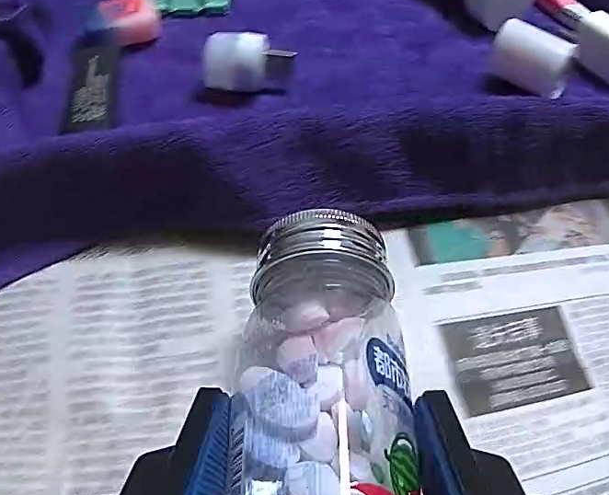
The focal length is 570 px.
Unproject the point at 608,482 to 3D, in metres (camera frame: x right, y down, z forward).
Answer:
(0.083, 0.064, 0.129)

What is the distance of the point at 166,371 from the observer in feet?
0.491

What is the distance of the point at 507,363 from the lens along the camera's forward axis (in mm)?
153

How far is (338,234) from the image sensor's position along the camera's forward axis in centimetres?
11.7

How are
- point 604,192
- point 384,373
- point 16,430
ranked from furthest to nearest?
point 604,192
point 16,430
point 384,373

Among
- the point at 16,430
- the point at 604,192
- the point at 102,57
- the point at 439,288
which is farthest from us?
the point at 102,57

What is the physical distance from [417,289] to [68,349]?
0.345 ft

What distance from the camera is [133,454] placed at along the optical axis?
5.29 inches

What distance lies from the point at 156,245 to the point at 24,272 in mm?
45

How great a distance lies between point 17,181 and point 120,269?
0.042 meters

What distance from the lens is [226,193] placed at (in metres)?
0.164

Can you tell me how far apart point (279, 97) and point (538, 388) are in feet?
0.478

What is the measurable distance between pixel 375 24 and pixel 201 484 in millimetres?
235

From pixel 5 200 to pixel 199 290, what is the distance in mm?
67

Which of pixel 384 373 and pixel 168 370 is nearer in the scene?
pixel 384 373

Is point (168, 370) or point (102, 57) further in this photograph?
point (102, 57)

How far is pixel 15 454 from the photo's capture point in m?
0.132

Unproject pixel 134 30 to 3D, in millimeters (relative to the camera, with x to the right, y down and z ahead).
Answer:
(-77, -98, 236)

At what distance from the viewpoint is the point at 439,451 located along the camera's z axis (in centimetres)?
9.2

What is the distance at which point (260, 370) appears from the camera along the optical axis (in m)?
0.103

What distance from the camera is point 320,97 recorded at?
221 mm

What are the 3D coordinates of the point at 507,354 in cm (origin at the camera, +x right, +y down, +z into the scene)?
(5.9, 3.1, 15.5)

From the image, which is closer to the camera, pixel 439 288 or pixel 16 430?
pixel 16 430
